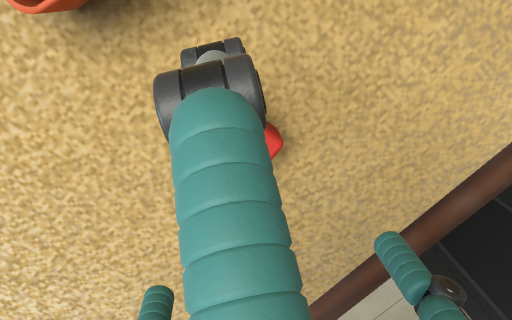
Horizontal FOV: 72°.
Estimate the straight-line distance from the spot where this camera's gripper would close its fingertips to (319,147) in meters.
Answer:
0.08

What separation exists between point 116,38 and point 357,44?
0.452ft

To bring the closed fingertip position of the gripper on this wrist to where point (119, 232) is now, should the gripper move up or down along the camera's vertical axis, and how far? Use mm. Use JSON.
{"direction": "down", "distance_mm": 25}

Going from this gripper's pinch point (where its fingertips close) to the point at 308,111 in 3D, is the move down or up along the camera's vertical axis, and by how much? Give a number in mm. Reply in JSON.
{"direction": "up", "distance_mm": 57}

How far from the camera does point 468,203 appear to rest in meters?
0.28

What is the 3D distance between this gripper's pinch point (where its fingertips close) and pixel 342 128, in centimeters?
9.2

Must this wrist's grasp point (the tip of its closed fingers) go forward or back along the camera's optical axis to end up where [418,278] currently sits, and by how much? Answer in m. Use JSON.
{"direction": "back", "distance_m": 0.020}

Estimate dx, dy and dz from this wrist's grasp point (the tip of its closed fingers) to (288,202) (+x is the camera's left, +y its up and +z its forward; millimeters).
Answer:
(-22, -4, 77)

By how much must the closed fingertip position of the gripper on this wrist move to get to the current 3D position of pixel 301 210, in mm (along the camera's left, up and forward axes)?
(-31, -10, 81)

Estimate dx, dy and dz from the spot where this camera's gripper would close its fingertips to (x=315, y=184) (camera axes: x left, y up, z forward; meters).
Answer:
(-0.040, 0.009, 0.073)

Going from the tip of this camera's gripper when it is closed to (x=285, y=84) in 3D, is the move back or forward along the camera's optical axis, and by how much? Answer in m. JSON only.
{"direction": "forward", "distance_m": 0.041}

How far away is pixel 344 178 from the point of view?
0.25 metres

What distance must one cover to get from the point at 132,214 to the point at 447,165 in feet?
0.73

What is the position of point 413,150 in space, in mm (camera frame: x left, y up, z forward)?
(-108, 7, 243)

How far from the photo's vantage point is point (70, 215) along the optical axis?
0.24 m

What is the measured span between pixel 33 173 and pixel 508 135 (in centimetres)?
31.7

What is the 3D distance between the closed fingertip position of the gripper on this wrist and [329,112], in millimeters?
89

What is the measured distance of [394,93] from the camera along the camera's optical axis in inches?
8.82

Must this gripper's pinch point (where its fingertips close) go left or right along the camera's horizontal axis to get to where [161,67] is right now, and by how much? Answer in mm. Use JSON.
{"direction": "left", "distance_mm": 56}

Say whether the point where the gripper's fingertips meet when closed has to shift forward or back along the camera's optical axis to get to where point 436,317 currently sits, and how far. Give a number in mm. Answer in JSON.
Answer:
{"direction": "back", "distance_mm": 37}
